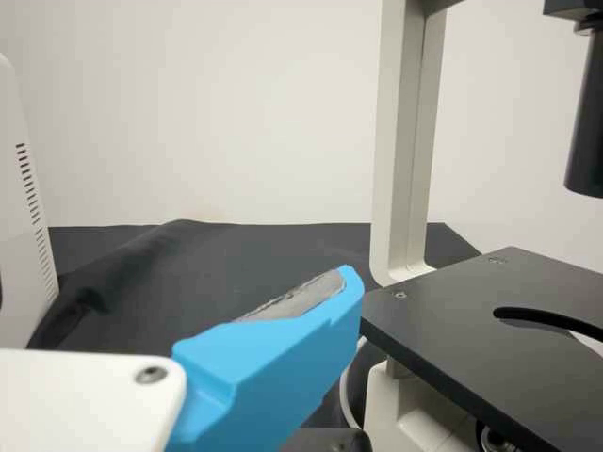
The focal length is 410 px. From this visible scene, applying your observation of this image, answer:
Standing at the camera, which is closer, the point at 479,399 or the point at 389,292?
the point at 479,399

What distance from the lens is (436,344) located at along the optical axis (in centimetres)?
23.7

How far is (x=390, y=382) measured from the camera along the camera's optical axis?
0.32 meters

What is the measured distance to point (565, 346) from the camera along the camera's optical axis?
23.6 cm

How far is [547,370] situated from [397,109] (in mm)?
194

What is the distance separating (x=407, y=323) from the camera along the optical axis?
26.1cm

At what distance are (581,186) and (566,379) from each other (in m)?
0.10

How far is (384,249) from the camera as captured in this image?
13.21 inches

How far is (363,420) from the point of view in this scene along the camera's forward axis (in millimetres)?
368

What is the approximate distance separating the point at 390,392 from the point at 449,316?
0.284ft

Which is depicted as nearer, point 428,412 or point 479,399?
point 479,399

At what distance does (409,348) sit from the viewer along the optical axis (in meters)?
0.23

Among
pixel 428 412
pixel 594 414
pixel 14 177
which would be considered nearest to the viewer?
pixel 594 414

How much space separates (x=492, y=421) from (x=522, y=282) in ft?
0.56

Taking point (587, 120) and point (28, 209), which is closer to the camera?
point (587, 120)

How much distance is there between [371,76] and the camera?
0.82 m

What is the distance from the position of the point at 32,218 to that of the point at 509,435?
0.55 m

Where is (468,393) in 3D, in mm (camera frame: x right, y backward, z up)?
(82, -197, -79)

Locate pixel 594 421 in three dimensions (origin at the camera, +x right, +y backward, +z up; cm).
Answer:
(12.7, -17.7, -8.4)

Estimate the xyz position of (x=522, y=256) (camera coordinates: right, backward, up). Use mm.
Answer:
(207, -380, -27)

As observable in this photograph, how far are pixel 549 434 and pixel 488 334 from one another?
0.08 metres

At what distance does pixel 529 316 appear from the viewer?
281 millimetres

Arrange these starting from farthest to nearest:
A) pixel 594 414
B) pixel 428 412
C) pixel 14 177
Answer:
pixel 14 177 → pixel 428 412 → pixel 594 414
